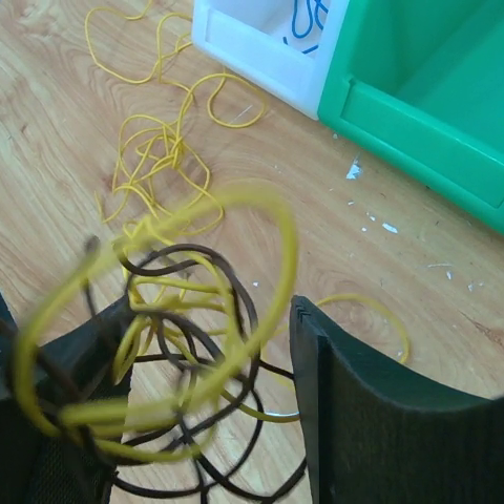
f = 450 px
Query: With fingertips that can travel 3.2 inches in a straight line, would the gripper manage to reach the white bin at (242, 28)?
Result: No
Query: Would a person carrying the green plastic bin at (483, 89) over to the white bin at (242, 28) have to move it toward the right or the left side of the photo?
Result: left
